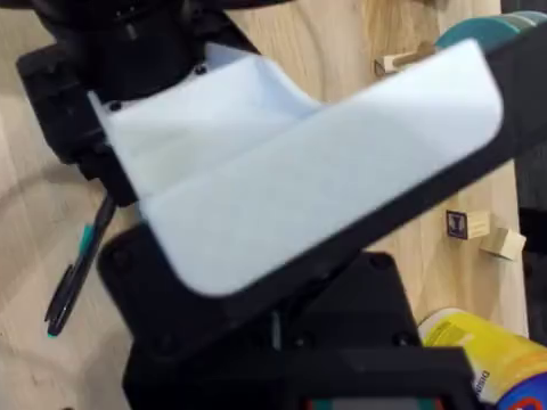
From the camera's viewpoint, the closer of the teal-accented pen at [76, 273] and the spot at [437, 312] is the teal-accented pen at [76, 273].
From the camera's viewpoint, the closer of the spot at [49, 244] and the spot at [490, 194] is the spot at [49, 244].
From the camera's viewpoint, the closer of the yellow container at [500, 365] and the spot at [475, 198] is the yellow container at [500, 365].
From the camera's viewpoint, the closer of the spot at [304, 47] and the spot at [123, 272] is the spot at [123, 272].
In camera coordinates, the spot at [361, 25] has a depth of 16 in.
